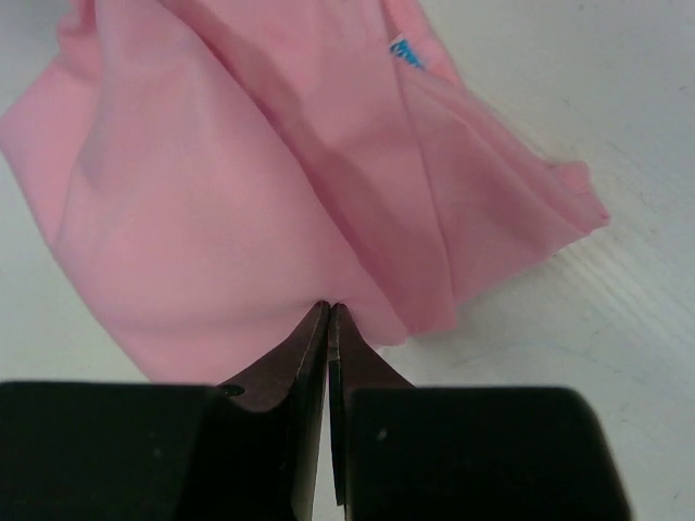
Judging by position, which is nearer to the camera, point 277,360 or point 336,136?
point 277,360

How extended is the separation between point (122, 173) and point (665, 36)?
8.57 inches

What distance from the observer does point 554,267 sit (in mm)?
182

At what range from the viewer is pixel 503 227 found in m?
0.177

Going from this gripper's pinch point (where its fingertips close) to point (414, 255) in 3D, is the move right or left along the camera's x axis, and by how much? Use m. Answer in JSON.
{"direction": "right", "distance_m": 0.035}

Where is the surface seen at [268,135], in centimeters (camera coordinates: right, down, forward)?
(-3.0, -5.0, 15.9)

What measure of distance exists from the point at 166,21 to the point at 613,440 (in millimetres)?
255

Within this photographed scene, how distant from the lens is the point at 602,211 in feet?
0.562

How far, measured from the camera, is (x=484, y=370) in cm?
19.7

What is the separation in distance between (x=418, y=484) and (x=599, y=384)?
0.188 m

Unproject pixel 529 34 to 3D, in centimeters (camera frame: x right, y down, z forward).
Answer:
(7.4, -9.5, 17.2)

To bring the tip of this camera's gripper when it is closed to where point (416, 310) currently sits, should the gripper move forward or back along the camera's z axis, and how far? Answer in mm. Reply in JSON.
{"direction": "forward", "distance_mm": 40}

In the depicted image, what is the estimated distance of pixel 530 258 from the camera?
6.98 inches

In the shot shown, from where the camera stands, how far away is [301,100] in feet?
0.620

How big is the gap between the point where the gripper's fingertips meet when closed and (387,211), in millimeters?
60

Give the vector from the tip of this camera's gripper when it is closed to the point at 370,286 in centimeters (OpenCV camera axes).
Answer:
(1.5, -1.0, 0.8)

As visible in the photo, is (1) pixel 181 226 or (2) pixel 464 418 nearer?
(2) pixel 464 418

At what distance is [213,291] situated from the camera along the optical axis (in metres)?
0.162

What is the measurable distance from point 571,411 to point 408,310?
0.512 feet

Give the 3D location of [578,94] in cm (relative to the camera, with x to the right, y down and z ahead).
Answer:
(9.3, -7.0, 17.0)

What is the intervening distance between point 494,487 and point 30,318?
333 millimetres

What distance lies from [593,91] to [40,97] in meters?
0.242

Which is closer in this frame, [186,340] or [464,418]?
[464,418]

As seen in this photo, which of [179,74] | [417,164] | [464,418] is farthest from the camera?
[417,164]

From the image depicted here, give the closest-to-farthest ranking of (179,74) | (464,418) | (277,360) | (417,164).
(464,418), (277,360), (179,74), (417,164)

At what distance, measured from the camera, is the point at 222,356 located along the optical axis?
17.3cm

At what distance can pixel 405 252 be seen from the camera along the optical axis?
18.7 cm
